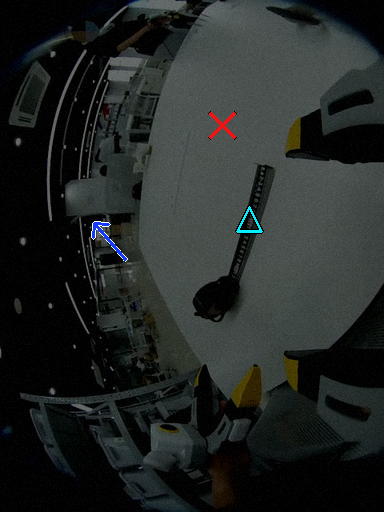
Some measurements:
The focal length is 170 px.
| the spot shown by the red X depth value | 32 cm |
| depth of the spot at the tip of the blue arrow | 488 cm |
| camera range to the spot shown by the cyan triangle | 28 cm |
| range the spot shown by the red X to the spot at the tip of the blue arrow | 600 cm |
